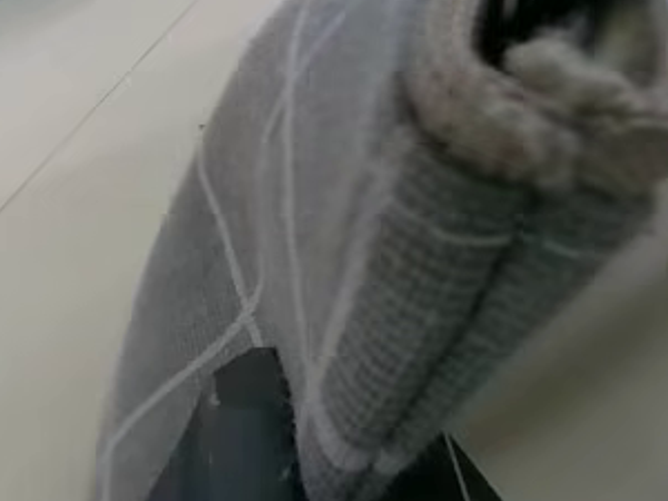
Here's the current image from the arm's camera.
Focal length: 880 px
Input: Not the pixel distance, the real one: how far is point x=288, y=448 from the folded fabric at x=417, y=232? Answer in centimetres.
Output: 2.1 centimetres
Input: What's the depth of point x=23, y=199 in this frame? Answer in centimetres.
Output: 33.8 centimetres
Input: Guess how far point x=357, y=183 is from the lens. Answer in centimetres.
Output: 6.1 centimetres
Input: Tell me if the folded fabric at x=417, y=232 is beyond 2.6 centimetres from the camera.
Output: yes
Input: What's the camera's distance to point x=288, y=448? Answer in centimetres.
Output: 6.8 centimetres
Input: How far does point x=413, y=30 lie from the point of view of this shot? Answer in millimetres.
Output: 62 millimetres
